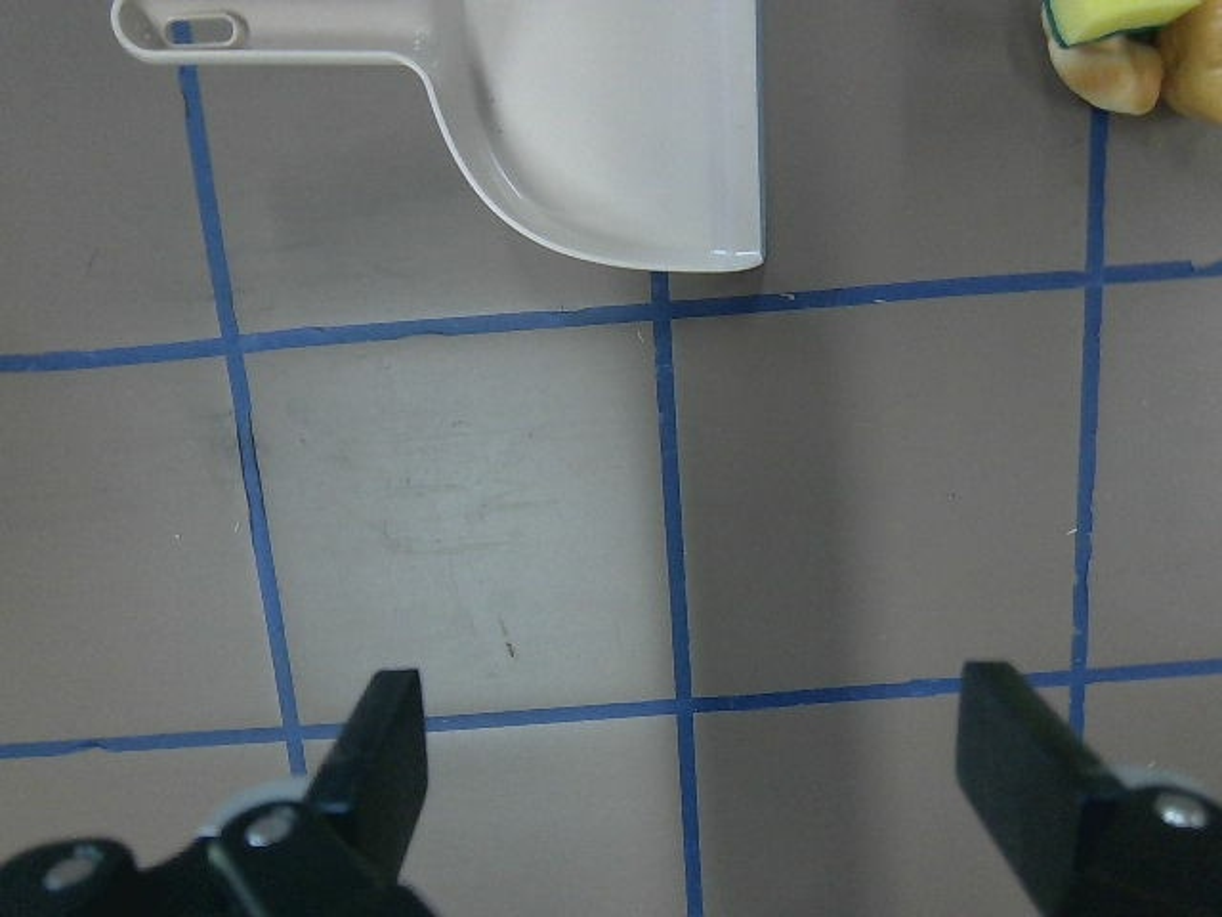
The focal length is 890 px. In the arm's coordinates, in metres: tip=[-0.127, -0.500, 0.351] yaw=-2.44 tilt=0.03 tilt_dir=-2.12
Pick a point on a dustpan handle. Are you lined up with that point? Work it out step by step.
Dustpan handle: at (142, 33)
Going straight down, the gripper lands at: (645, 401)
Offset right in the picture ≈ -0.216 m
Offset up in the picture ≈ 0.176 m
Picture right, in the arm's axes = (cos(yaw), sin(yaw)) = (cos(-2.44), sin(-2.44)) = (-0.764, -0.645)
Picture up, in the arm's axes = (-sin(yaw), cos(yaw)) = (0.645, -0.764)
Move = offset right * picture right + offset up * picture up = -0.216 * (-0.764, -0.645) + 0.176 * (0.645, -0.764) = (0.279, 0.005) m
Goal = tip + move = (-0.127, -0.500) + (0.279, 0.005) = (0.152, -0.495) m
Length of the move = sqrt(0.279^2 + 0.005^2) = 0.279 m
Lined up (within 0.02 m)? 0.279 >= 0.02, so no
